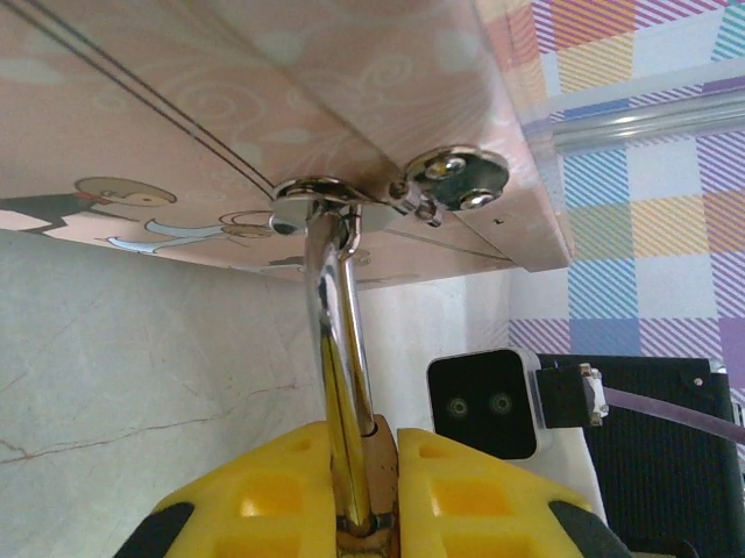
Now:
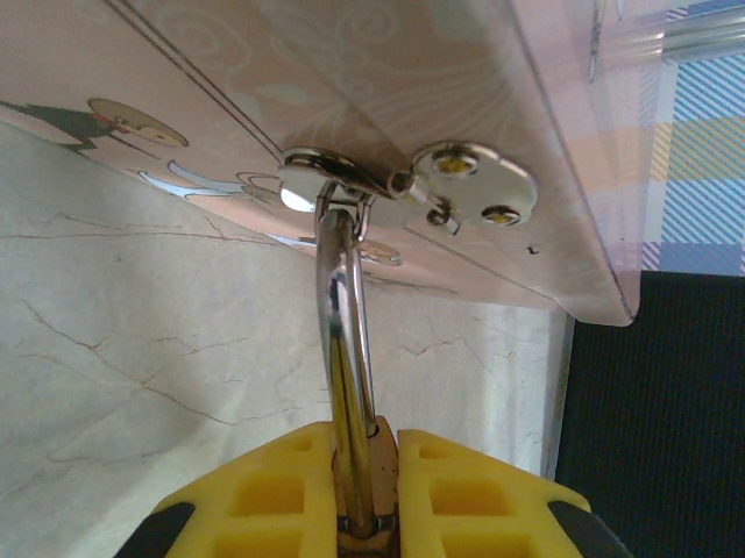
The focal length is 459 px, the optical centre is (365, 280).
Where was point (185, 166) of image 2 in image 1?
moved
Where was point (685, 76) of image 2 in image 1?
[570, 168]
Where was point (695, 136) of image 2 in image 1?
[586, 220]
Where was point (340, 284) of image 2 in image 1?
moved
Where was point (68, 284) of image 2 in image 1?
out of view
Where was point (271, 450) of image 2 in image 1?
on the gripper
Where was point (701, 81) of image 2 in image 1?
[584, 173]
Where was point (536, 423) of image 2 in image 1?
hidden
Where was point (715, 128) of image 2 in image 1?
[601, 213]
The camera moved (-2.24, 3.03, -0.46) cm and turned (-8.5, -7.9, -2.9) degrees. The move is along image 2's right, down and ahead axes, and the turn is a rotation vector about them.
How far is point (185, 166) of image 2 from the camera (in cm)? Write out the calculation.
Same point in image 1: it moved, so can't triangulate
Depth: about 8.2 cm
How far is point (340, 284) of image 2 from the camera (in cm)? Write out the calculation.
Same point in image 1: it moved, so can't triangulate
Depth: about 6.6 cm
